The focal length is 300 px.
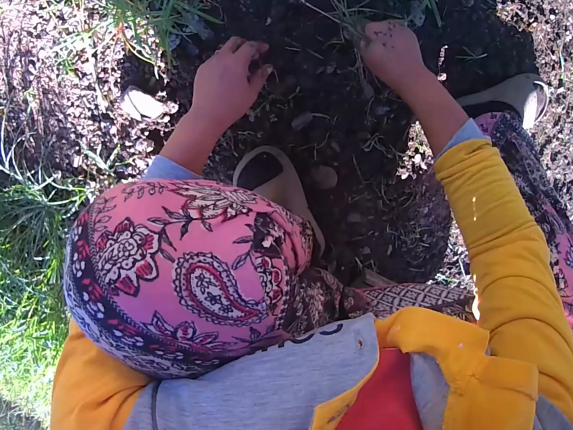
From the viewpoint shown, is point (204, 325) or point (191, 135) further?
point (191, 135)

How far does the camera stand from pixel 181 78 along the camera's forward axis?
1.395 feet

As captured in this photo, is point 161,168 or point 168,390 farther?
point 161,168

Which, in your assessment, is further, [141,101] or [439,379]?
[141,101]

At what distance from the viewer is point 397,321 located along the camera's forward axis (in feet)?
0.650

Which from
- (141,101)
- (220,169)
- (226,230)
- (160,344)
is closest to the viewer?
(160,344)

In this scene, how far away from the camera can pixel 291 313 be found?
204 mm

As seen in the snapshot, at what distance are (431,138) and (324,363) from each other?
0.885ft

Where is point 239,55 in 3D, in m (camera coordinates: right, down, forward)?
(-0.053, -0.188, 0.320)

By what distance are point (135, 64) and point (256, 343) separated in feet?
1.490

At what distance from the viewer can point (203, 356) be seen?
16.7 cm

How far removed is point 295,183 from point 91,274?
15.66 inches

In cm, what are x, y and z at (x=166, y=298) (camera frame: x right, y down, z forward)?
(-5.9, 4.3, 13.9)

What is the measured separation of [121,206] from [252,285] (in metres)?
0.089

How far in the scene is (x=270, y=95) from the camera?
1.424 feet

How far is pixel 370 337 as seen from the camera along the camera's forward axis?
0.176 m

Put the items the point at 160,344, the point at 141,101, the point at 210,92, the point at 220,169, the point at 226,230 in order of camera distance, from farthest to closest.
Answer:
the point at 220,169 > the point at 141,101 > the point at 210,92 > the point at 226,230 > the point at 160,344

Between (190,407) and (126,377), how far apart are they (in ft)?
0.173

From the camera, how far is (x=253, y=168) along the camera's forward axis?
0.478 metres

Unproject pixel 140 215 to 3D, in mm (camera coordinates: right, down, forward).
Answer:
(-79, 1, 151)

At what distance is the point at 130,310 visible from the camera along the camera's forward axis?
0.129m

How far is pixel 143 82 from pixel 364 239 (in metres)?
0.510

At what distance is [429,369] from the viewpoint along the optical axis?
0.160m
